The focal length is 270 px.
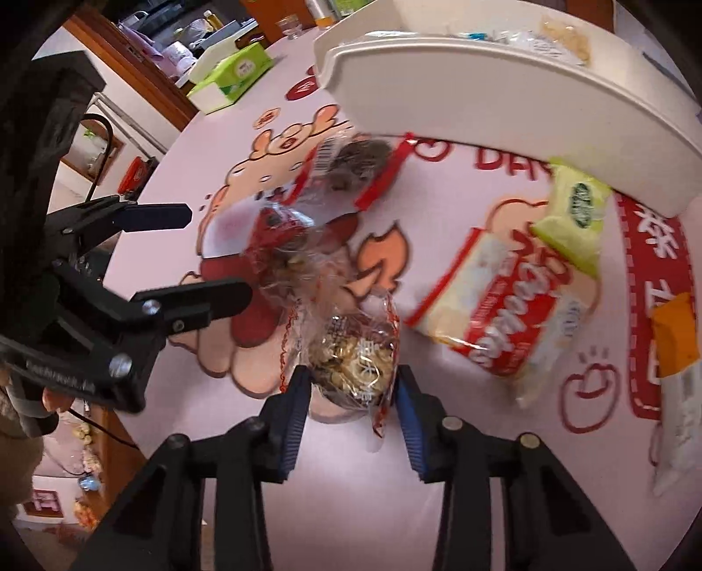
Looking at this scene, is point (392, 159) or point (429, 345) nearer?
point (429, 345)

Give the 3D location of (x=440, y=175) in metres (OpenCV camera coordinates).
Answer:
(0.059, -0.084, 0.158)

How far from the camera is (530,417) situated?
0.105 metres

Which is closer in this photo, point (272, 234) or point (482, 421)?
point (482, 421)

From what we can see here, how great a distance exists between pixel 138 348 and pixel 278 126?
0.269 m

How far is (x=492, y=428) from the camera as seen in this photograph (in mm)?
110

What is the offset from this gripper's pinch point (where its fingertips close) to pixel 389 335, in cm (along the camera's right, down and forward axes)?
(1.5, -2.2, -1.6)

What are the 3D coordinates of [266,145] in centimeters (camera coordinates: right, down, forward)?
(-8.9, -16.2, 23.3)

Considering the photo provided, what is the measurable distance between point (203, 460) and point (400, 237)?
146 millimetres

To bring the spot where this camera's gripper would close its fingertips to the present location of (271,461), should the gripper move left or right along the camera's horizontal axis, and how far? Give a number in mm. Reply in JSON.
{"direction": "left", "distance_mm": 24}

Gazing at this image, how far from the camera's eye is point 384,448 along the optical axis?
12.5 cm

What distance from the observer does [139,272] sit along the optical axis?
25.8 centimetres

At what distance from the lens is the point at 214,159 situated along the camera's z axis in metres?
0.265

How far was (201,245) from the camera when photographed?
0.218m

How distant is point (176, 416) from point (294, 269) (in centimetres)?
16.7

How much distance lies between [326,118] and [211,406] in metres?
0.269

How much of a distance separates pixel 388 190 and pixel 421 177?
25 mm

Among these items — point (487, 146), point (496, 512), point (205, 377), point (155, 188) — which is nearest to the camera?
point (496, 512)

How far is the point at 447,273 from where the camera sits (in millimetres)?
139

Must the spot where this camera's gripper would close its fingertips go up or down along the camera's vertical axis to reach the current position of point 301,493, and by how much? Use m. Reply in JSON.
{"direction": "down", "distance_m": 0.078}

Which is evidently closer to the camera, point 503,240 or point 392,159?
point 503,240

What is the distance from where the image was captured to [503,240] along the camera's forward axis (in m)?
0.134

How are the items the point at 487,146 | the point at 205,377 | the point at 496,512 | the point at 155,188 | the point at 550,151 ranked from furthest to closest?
the point at 155,188
the point at 205,377
the point at 487,146
the point at 550,151
the point at 496,512

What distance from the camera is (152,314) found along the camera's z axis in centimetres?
7.1

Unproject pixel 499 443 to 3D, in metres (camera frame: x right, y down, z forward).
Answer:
(0.047, 0.045, 0.067)

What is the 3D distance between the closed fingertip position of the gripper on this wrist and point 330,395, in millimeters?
25

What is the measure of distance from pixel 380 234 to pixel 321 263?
0.134 ft
